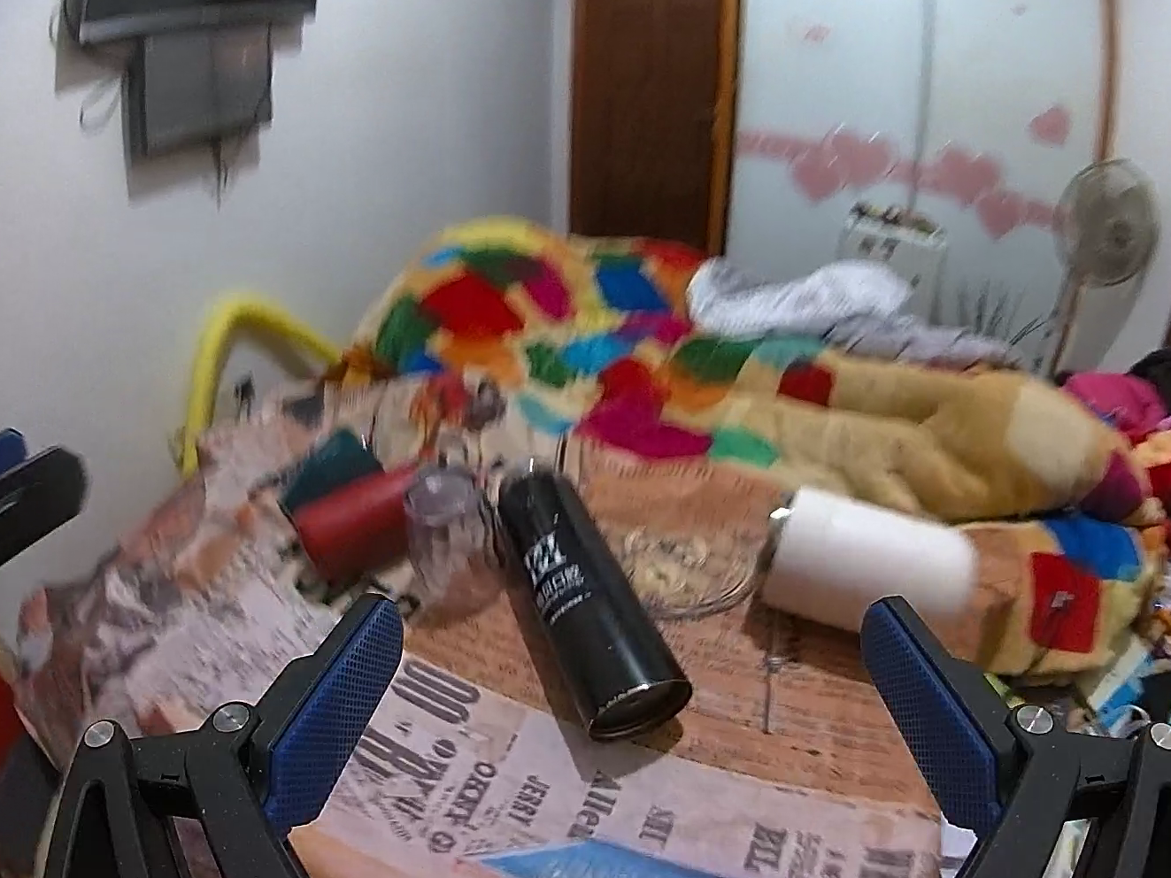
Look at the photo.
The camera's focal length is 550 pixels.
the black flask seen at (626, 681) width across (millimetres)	57
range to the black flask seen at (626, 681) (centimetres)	26.2
